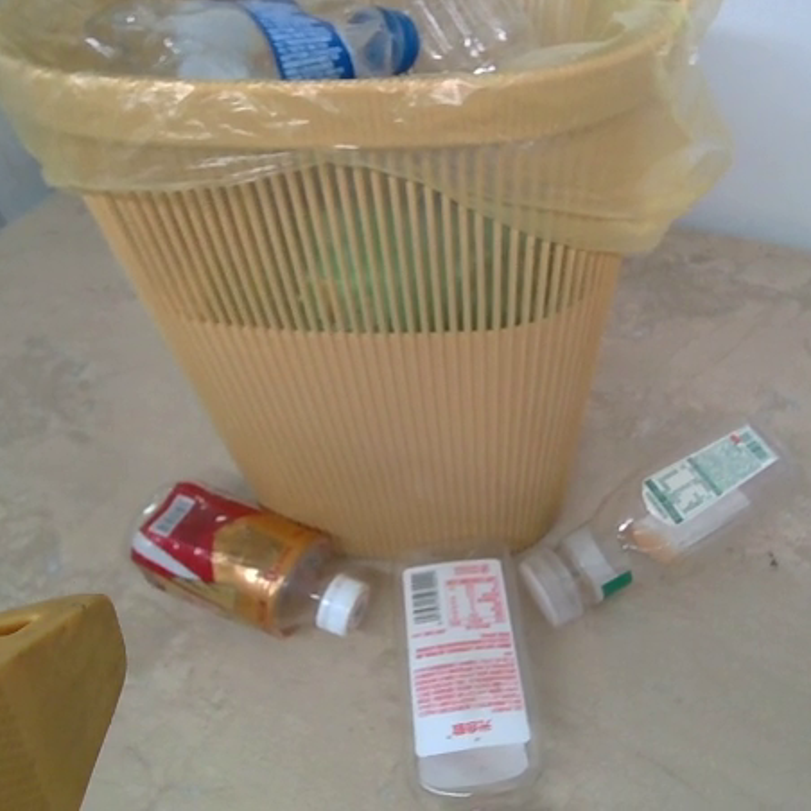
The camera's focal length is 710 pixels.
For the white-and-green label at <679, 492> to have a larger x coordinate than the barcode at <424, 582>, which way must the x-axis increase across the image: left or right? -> right
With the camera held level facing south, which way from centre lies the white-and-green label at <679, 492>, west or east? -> west
